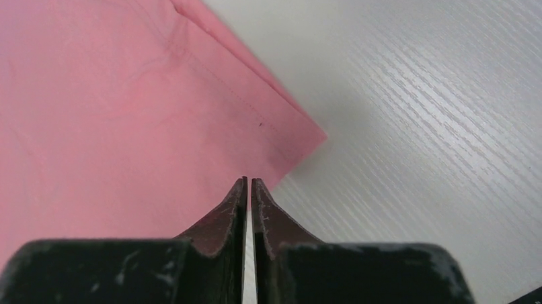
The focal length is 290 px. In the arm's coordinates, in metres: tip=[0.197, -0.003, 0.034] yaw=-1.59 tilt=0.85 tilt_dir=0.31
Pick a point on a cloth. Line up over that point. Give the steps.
Cloth: pixel (132, 111)
Going straight down, the gripper lands at: (265, 176)
Gap right in the picture ≈ -0.095 m
Gap up in the picture ≈ 0.039 m
Picture right, in the arm's axes = (cos(yaw), sin(yaw)) = (cos(-1.59), sin(-1.59)) = (-0.019, -1.000)
Picture up, in the arm's axes = (-sin(yaw), cos(yaw)) = (1.000, -0.019)
Move = gap right × picture right + gap up × picture up = -0.095 × (-0.019, -1.000) + 0.039 × (1.000, -0.019) = (0.041, 0.094) m
Goal = tip + move = (0.197, -0.003) + (0.041, 0.094) = (0.238, 0.091) m
Distance to move = √(0.041² + 0.094²) = 0.103 m
Lined up before the move (within 0.02 m)? 0.103 ≥ 0.02, so no
